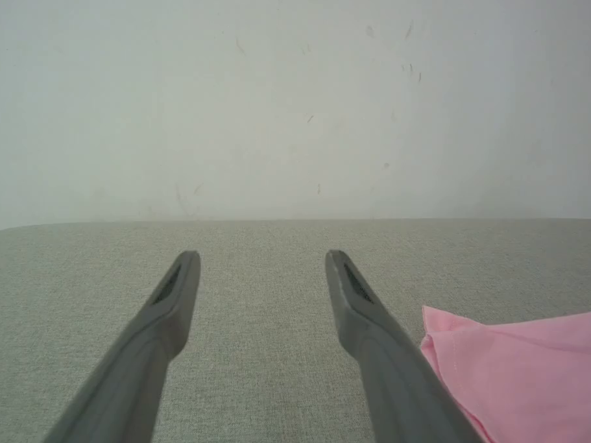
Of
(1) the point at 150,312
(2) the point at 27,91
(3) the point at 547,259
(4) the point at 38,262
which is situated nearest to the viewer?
(1) the point at 150,312

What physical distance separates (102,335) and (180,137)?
387mm

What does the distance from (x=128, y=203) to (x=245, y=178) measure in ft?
0.748

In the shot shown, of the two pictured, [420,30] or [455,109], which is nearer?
[420,30]

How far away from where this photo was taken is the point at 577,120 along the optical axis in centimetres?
62.9

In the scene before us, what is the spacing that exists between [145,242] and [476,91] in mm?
594

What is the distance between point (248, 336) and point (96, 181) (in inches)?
18.88

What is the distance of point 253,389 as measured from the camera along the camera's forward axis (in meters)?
0.211

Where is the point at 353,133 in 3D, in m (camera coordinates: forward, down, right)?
(0.584, -0.156, 0.103)

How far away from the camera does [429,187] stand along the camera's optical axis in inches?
25.78

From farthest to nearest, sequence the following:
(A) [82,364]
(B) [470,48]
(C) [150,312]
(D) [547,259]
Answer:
(B) [470,48] > (D) [547,259] > (A) [82,364] > (C) [150,312]

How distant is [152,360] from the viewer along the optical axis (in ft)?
0.226

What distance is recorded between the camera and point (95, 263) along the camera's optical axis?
0.336 metres

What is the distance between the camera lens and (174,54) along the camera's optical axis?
0.488 m

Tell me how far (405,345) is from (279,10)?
0.536 m

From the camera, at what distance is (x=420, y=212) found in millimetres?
680

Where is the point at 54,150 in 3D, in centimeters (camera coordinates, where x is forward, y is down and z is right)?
(52.5, -12.4, -41.8)

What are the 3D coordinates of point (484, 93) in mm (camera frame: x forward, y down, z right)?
(581, -224, 332)

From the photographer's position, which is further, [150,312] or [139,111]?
[139,111]

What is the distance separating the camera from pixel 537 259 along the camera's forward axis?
391 millimetres

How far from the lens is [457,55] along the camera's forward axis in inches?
21.46

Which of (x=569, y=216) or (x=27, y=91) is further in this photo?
(x=569, y=216)

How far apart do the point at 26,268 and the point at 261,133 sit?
392 mm
